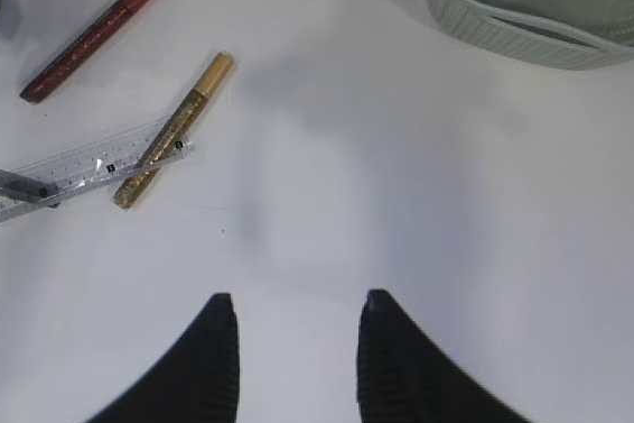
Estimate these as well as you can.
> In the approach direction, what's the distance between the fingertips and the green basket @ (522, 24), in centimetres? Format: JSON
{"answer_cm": 21.5}
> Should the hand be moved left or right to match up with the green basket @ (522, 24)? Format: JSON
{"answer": "right"}
